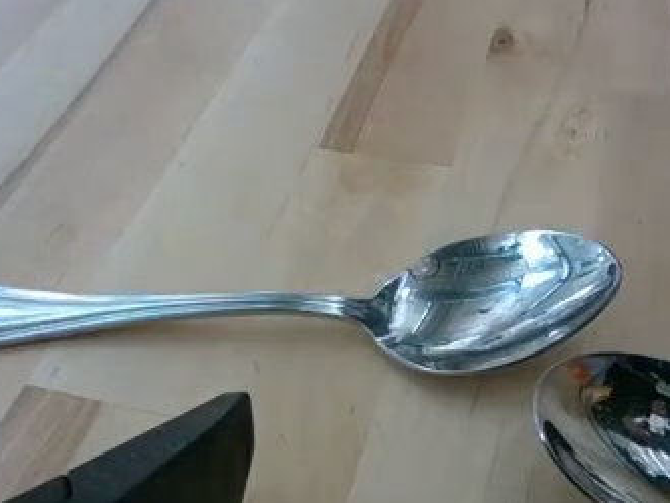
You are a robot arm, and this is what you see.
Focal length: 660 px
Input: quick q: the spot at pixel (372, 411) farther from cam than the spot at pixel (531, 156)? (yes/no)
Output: no
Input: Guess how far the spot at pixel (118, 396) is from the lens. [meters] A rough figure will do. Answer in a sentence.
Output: The distance between the lens and the spot at pixel (118, 396) is 0.17 m.
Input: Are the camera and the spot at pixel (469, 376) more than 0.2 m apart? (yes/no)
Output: no
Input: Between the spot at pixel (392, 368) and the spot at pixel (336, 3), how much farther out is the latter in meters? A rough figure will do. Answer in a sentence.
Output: Along the optical axis, the spot at pixel (336, 3) lies beyond the spot at pixel (392, 368) by 0.11 m.
